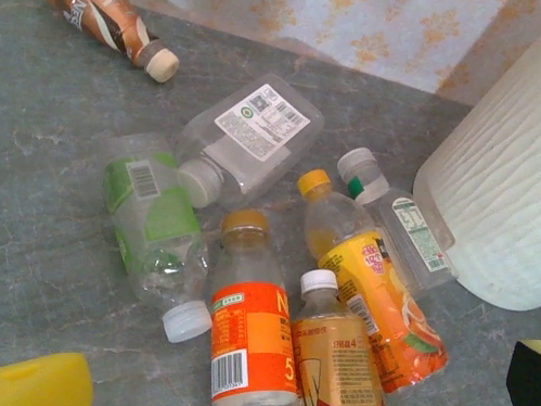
Split the photo with one vertical cut so the yellow juice bottle at 380,291 and the orange-labelled bottle at 249,325 land in different parts: is the orange-labelled bottle at 249,325 in the left or right part?
left

A person stands opposite the camera, facing it. Is 'reach right from the yellow juice bottle at 380,291' the right advice for getting the orange-labelled bottle at 249,325?
yes

